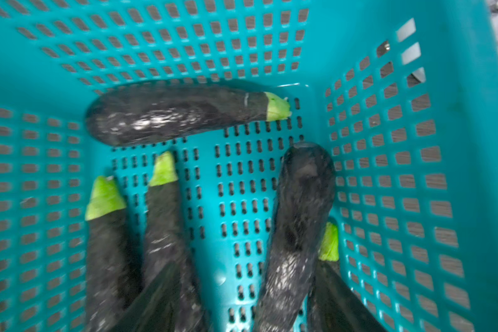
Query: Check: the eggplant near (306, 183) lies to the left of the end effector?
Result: no
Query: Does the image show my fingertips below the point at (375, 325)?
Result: no
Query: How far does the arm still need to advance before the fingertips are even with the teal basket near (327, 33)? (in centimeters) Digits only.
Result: 8.6
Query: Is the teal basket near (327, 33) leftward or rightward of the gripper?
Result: right
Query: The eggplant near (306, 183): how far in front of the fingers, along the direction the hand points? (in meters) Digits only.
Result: 0.046
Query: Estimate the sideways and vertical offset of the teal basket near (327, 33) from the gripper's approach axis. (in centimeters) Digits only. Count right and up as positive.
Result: [4.4, 9.1]
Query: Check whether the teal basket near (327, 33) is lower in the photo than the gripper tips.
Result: no
